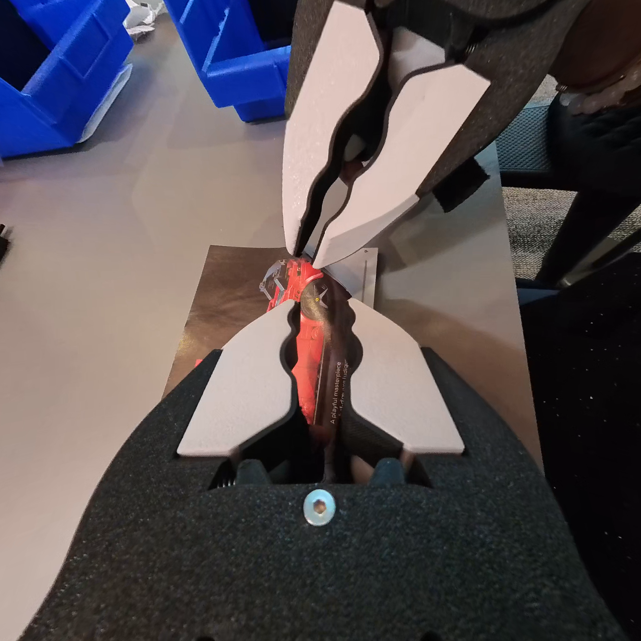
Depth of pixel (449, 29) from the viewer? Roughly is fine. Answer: The camera is 4 inches from pixel (449, 29).
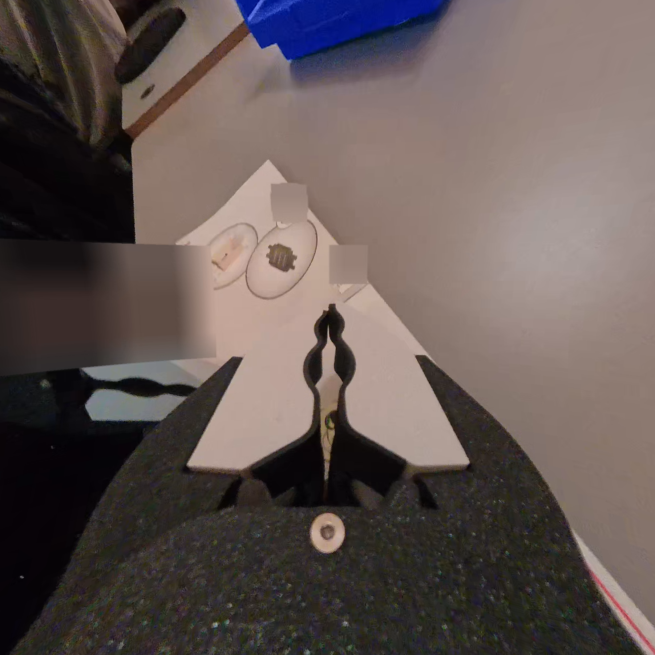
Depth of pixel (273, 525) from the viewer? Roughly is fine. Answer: The camera is 2 inches from pixel (273, 525).
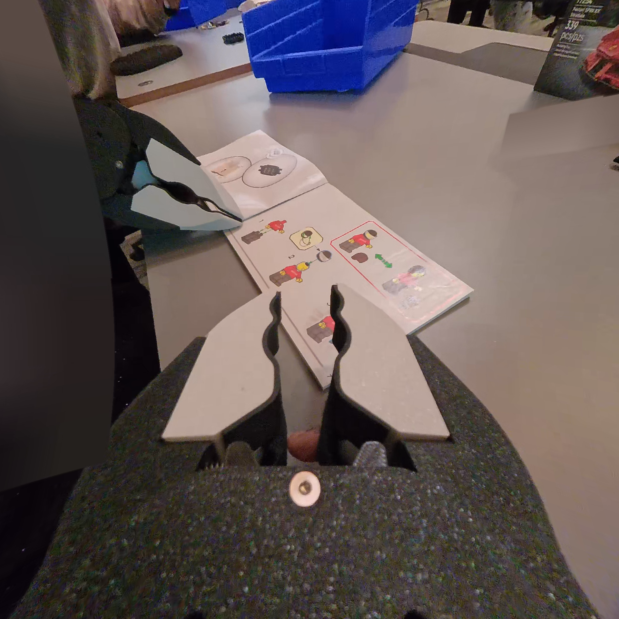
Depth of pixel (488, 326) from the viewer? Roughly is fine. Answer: The camera is 7 inches from pixel (488, 326).
